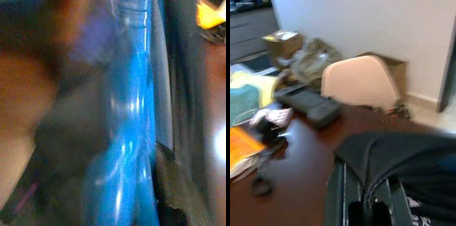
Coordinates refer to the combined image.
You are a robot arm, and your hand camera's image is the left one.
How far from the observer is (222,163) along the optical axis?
10.55 inches

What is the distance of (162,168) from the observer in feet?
0.233

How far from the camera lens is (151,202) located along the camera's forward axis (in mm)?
62

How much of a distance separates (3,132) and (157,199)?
204mm

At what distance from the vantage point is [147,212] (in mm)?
60

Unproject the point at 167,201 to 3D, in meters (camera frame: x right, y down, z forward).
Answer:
(0.018, 0.029, 0.062)

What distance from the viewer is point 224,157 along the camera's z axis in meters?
0.275

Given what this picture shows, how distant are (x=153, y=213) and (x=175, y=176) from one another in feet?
0.054

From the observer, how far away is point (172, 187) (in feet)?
0.216

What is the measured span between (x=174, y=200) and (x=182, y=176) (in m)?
0.014

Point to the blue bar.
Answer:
[132,117]

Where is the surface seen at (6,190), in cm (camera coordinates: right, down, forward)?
(-10.5, 7.6, 19.1)

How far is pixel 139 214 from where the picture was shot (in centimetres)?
6.0

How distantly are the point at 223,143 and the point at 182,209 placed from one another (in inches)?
10.80

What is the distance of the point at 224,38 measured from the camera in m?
0.474
